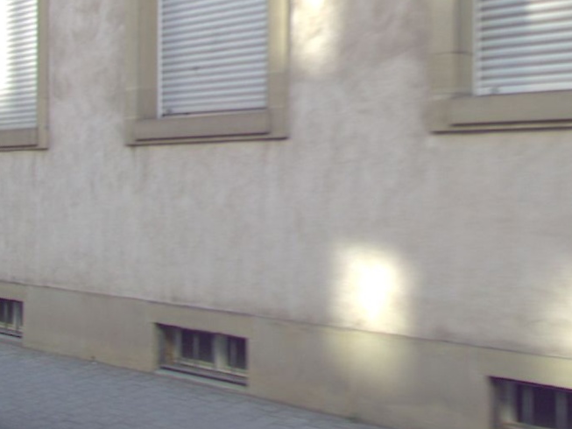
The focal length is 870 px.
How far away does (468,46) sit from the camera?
187 inches

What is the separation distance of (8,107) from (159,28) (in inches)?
89.5

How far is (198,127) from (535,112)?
100 inches

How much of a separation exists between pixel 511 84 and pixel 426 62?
49cm

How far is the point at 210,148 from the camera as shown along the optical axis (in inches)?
241

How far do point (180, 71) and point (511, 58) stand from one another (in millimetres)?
2712

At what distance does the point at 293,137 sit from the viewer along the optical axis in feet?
18.4

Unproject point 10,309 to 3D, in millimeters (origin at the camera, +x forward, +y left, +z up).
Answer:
(8741, 2703, -899)

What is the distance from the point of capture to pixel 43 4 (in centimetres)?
744

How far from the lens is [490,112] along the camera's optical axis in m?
4.62

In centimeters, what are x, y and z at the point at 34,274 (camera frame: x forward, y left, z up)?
(766, 216, -50)

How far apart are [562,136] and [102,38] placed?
3.94 metres

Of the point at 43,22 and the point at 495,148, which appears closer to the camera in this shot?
the point at 495,148

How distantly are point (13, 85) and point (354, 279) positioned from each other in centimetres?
438

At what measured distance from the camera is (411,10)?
4964 mm

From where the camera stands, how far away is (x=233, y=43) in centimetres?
620

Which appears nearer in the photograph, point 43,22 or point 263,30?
point 263,30

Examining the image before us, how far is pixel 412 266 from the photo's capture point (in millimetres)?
5014

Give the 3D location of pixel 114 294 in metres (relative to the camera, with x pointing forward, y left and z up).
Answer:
(6.88, 1.33, -0.60)

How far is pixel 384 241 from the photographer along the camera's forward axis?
5142 mm

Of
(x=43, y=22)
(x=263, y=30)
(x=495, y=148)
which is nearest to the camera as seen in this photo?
(x=495, y=148)

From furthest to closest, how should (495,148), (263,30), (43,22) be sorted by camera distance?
(43,22)
(263,30)
(495,148)
